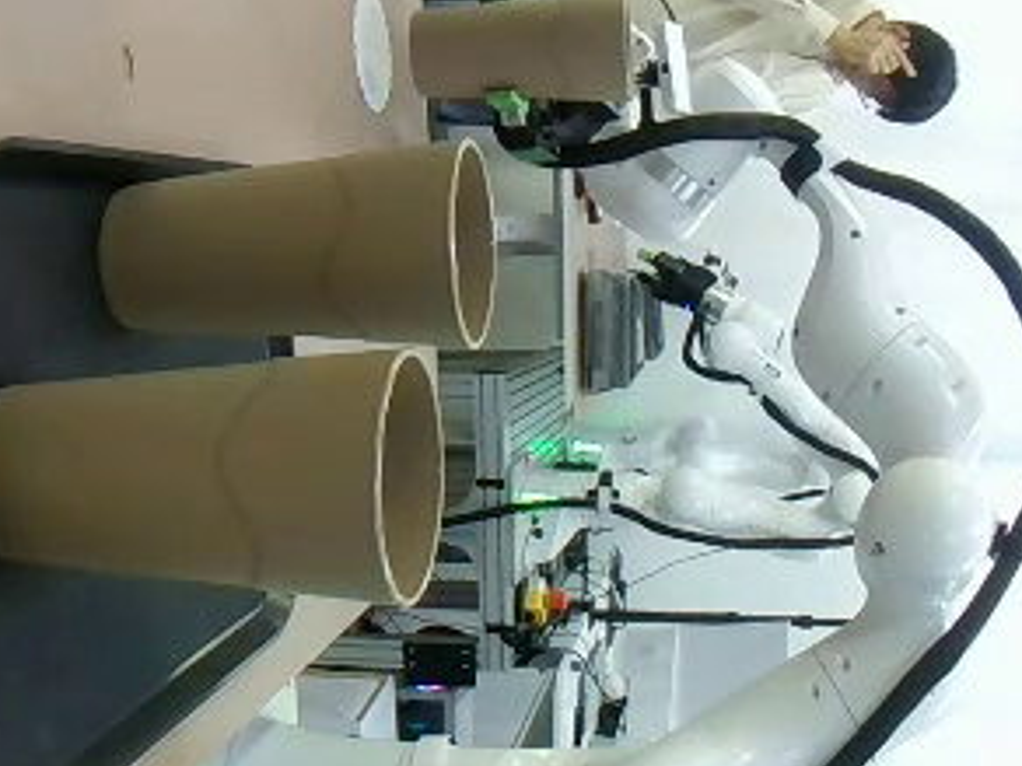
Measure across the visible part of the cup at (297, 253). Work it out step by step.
Real span ≈ 6.7 cm
Opposite edges: (297, 166), (297, 330)
Span in pixels = 330 - 166 = 164 px
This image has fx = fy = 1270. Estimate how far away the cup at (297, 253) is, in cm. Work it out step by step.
Distance from the camera = focal length · real span / span in pixels = 1270 · 6.7 / 164 = 51.9 cm
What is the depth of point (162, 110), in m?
0.61
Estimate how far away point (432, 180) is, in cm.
46.8
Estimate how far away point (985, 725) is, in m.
3.24
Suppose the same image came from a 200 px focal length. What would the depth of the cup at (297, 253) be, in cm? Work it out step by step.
Distance from the camera = focal length · real span / span in pixels = 200 · 6.7 / 164 = 8.2 cm
